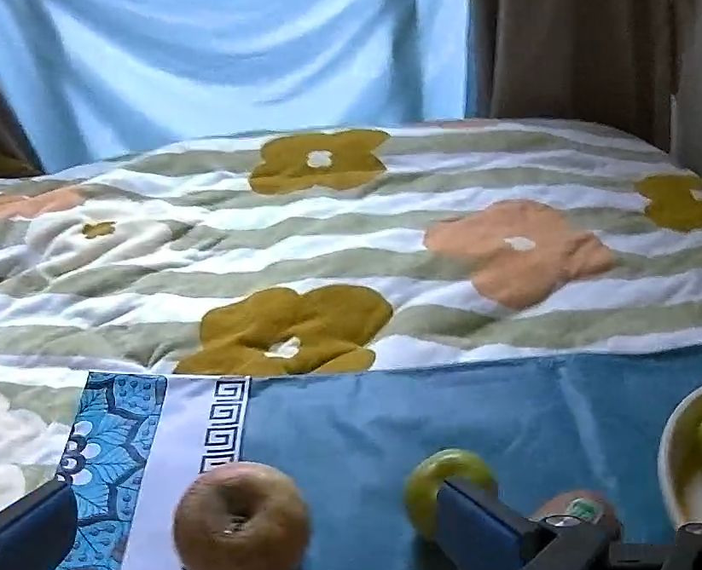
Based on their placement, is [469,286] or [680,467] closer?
[680,467]

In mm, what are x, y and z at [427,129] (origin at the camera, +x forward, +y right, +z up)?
(1339, 170, 336)

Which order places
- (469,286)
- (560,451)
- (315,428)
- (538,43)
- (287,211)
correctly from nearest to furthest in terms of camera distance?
(560,451)
(315,428)
(469,286)
(287,211)
(538,43)

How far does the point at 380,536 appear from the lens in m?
0.352

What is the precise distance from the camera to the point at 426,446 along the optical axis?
0.409 metres

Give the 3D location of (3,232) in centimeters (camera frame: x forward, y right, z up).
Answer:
(105.9, -64.1, 11.1)

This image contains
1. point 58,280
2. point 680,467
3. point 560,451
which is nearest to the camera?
point 680,467

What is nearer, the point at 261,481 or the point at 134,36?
the point at 261,481

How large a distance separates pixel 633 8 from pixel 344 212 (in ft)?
3.173

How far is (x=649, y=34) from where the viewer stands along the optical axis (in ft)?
4.531

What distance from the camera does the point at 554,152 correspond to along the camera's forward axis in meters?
1.237

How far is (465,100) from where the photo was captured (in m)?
1.671

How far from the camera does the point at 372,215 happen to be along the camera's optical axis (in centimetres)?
107.3

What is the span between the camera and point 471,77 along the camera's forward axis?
1583mm

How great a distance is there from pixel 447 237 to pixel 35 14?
1227 millimetres

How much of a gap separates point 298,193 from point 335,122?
0.577 m

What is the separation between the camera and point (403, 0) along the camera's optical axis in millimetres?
1531

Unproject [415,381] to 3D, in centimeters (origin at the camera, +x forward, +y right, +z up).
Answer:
(46.3, 4.8, -7.0)

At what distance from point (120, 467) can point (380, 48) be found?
1.428 metres

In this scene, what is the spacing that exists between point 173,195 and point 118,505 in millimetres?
900

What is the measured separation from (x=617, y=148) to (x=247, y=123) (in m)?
0.933

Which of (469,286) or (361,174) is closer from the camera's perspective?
(469,286)

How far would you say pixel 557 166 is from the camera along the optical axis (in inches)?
46.87
